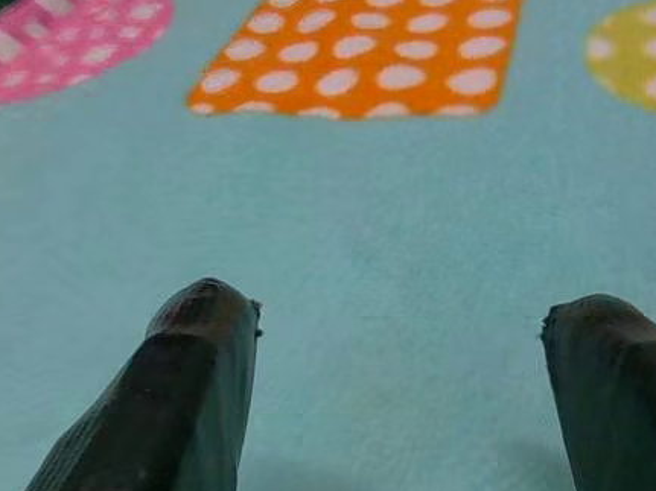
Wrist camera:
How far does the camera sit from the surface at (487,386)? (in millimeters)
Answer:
139 millimeters
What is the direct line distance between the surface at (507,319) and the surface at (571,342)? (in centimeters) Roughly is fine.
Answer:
6 centimeters
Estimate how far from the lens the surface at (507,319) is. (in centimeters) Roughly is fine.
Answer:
15 centimeters
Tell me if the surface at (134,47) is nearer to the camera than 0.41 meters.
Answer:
Yes
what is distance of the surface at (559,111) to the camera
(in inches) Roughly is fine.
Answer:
8 inches
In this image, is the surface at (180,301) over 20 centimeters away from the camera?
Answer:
No
